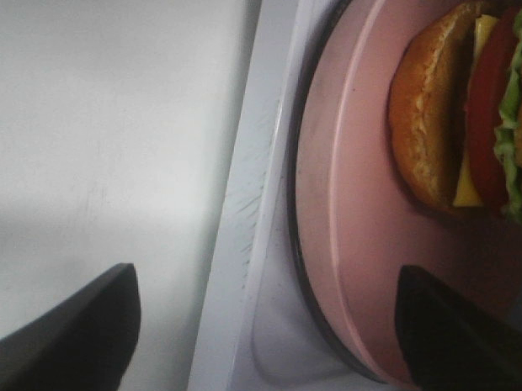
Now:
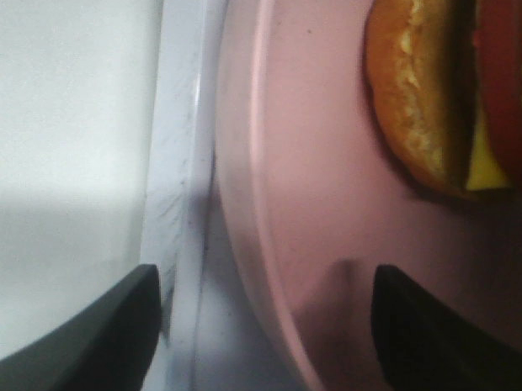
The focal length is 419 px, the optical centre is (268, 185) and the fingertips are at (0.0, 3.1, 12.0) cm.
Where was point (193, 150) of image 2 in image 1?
[270, 166]
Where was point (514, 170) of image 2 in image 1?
[486, 195]
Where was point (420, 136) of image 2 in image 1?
[424, 166]
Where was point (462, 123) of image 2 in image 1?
[453, 159]
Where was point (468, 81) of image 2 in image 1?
[459, 131]
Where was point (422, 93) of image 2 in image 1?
[427, 137]
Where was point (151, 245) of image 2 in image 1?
[229, 231]
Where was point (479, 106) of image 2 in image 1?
[465, 150]
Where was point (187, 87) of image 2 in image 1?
[269, 122]
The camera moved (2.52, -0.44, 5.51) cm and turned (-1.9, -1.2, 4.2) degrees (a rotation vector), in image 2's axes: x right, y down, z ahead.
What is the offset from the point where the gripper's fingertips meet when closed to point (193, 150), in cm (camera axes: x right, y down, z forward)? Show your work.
Same point in image 1: (270, 166)
Lens distortion: small
Corrected for the turn = (270, 166) rotated by (1.9, 1.2, -4.2) degrees = (277, 152)
Disparity in x = 277 − 193 = 84 px
Pixels from centre = 277 − 268 = 9 px
Depth = (focal length × move right − pixels from centre × move ahead) / disparity = (419 × 2.52 − 9 × 5.51) / 84 = (1055.88 − 49.59) / 84 = 1006.29 / 84 = 12.0 cm
Right of the camera = (x − centre x) × depth / focal length = (193 − 268) × 12.0 / 419 = -2.1 cm
Down from the camera = (y − centre y) × depth / focal length = (150 − 185) × 12.0 / 419 = -1.0 cm
From the fingertips = (right, down, depth) − fingertips = (-2.1, -1.0, 12.0) − (0.0, 3.1, 12.0) = (-2.1, -4.1, 0.0) cm
Between the fingers? no
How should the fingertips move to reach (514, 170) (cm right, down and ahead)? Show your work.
Same point in image 1: (486, 195)
Lens distortion: small, but there's too little parallax to triangulate reliably
Depth ≈ 12.1 cm
Right of the camera = (x − centre x) × depth / focal length = (514 − 268) × 12.1 / 419 = 7.1 cm
Down from the camera = (y − centre y) × depth / focal length = (170 − 185) × 12.1 / 419 = -0.4 cm
From the fingertips = (right, down, depth) − fingertips = (7.1, -0.4, 12.1) − (0.0, 3.1, 12.0) = (7.1, -3.5, 0.1) cm
Between the fingers? no
